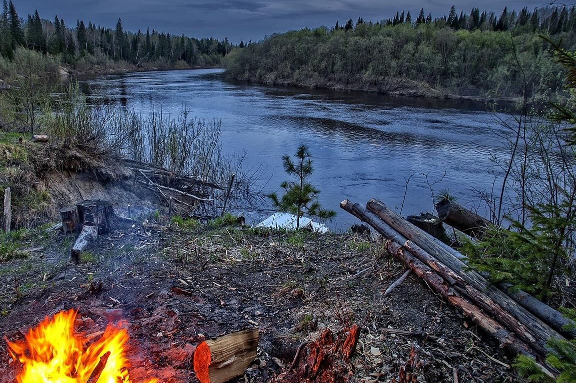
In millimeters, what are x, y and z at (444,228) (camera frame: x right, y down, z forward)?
(2928, 709, 7939)

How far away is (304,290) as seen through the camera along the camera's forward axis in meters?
4.56

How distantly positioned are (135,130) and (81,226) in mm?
8700

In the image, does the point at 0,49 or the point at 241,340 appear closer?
the point at 241,340

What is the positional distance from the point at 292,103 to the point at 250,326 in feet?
107

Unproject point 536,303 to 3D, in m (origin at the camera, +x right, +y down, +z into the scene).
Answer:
(2.24, 1.04, 3.93)

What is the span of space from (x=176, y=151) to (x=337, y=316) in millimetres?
11411

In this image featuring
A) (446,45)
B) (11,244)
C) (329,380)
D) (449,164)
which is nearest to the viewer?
(329,380)

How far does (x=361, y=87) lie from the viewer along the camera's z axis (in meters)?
50.5

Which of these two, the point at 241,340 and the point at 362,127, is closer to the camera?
the point at 241,340

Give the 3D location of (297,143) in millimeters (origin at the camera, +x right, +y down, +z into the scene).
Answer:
(254, -2536, 20146)

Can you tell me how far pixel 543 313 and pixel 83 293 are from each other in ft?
15.3

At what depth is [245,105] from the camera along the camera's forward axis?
106ft

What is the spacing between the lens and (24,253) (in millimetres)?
5389

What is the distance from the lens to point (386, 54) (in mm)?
51271

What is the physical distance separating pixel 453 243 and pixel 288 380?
18.3 feet

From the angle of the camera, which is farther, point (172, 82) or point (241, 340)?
point (172, 82)

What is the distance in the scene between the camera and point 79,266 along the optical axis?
4972 mm

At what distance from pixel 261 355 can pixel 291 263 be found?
2.28 meters

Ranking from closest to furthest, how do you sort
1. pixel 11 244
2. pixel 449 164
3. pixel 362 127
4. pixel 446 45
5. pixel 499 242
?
pixel 499 242 < pixel 11 244 < pixel 449 164 < pixel 362 127 < pixel 446 45

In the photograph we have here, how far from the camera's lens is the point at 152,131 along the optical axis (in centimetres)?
1465

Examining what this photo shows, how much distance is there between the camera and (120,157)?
12.1 metres

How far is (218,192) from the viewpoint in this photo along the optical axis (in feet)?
42.7
